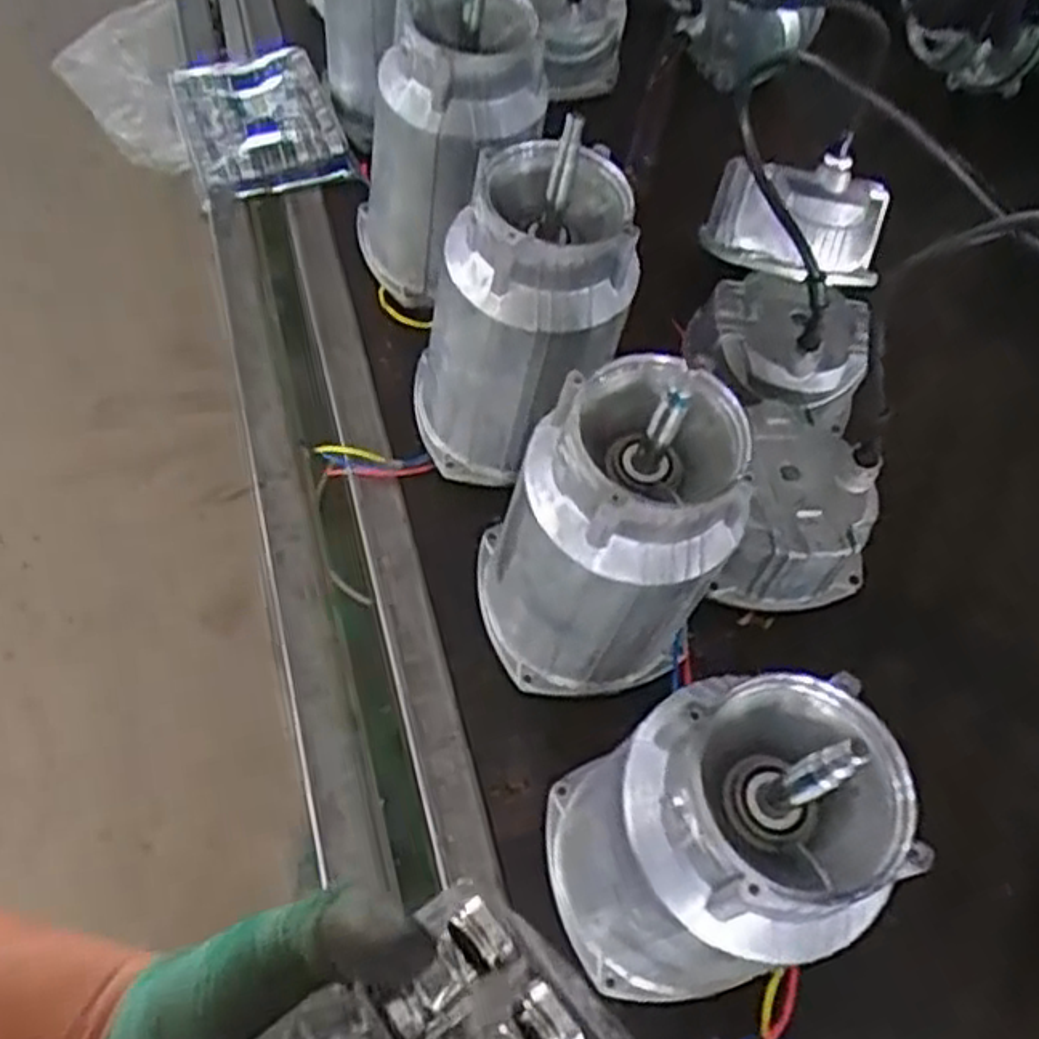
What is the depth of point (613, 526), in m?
0.489
